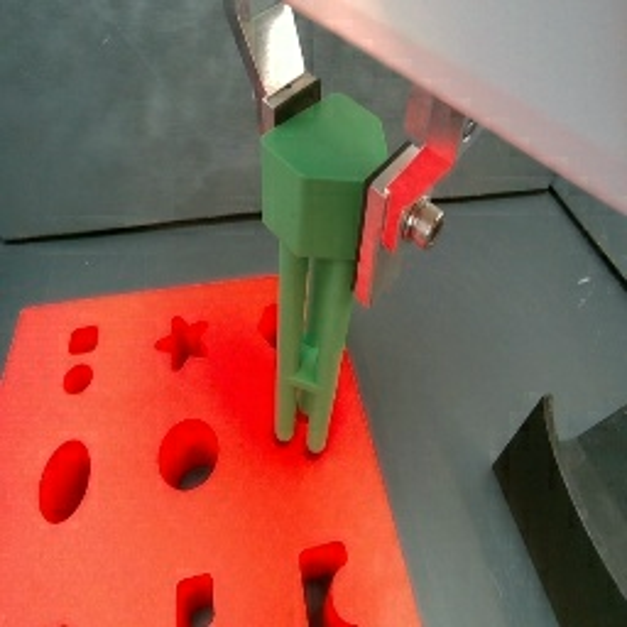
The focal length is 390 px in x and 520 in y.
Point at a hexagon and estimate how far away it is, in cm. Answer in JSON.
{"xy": [317, 167], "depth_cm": 11.6}
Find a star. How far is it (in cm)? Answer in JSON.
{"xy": [184, 341], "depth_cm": 29.0}
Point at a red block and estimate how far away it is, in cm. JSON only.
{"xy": [104, 427], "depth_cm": 23.6}
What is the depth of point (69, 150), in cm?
37.7
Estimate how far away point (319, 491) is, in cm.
22.6
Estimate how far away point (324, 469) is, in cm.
23.3
